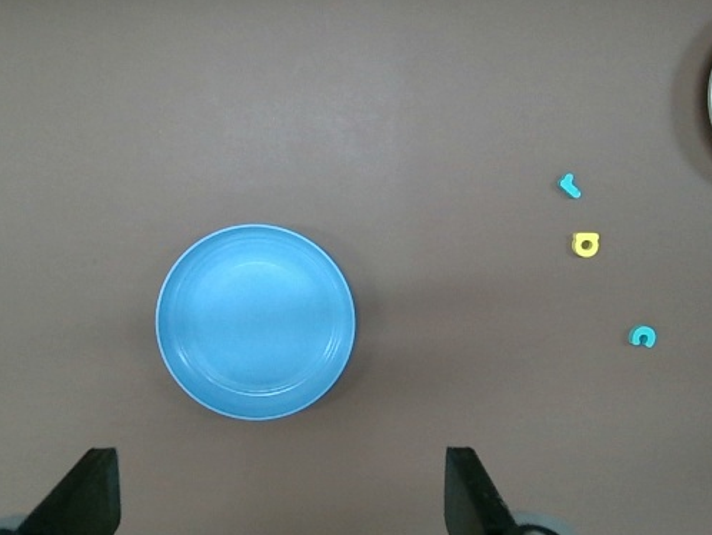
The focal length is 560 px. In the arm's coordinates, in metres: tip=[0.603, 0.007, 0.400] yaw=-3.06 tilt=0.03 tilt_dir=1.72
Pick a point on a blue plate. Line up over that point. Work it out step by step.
Blue plate: pixel (255, 313)
Going straight down, the gripper lands at: (308, 265)
Gap right in the image ~ -0.056 m
Gap up in the image ~ -0.050 m
Image right, in the arm's axes = (cos(yaw), sin(yaw)) = (cos(-3.06), sin(-3.06)) = (-0.997, -0.082)
Image up, in the arm's axes = (-sin(yaw), cos(yaw)) = (0.082, -0.997)
Move = gap right * image right + gap up * image up = -0.056 * (-0.997, -0.082) + (-0.050) * (0.082, -0.997) = (0.052, 0.054) m
Target = tip + move = (0.603, 0.007) + (0.052, 0.054) = (0.655, 0.061) m
Distance to move = sqrt(0.052**2 + 0.054**2) = 0.075 m
Already lined up (within 0.02 m)? 0.075 >= 0.02, so no
